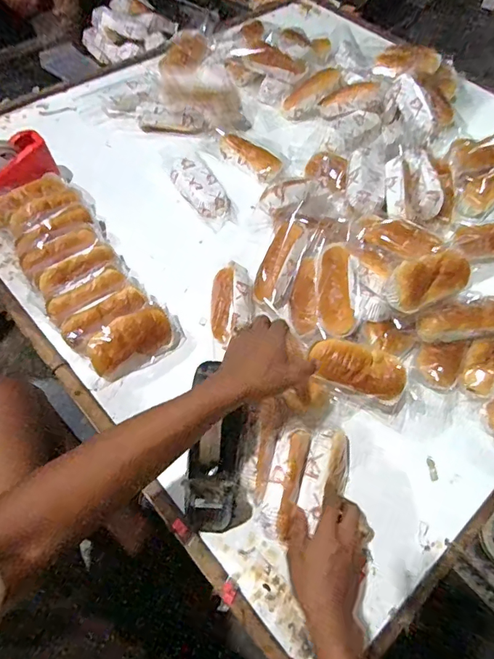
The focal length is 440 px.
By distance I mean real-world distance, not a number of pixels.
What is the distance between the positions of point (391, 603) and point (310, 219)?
0.57 meters

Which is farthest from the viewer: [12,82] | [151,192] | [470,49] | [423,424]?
[470,49]

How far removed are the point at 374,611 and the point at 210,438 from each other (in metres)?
0.30

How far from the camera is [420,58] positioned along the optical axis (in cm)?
105.5

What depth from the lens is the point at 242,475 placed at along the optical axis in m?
0.58

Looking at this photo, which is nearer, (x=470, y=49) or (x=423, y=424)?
(x=423, y=424)

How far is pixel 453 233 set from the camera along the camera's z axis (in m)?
0.83

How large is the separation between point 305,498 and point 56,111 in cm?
99.4

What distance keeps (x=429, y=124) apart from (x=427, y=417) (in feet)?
2.15

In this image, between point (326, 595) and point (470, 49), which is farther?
point (470, 49)

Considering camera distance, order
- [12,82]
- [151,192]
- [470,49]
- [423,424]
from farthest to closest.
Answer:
1. [470,49]
2. [12,82]
3. [151,192]
4. [423,424]

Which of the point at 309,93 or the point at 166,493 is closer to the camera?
the point at 166,493

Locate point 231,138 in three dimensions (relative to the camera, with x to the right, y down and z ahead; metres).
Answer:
(-0.031, -0.395, 0.918)

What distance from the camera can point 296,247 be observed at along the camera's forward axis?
2.417 feet

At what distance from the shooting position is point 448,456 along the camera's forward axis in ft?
2.15

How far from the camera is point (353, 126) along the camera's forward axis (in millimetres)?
954

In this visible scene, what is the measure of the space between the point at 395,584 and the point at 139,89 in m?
1.08

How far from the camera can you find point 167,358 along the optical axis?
0.72m

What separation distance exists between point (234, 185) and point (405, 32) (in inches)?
56.60

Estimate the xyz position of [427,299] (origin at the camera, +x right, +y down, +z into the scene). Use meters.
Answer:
(0.260, -0.043, 0.639)

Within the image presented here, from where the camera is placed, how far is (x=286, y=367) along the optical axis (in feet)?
1.62

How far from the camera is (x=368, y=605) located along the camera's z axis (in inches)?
22.23

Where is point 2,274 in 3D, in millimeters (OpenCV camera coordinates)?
(-425, -95, 771)
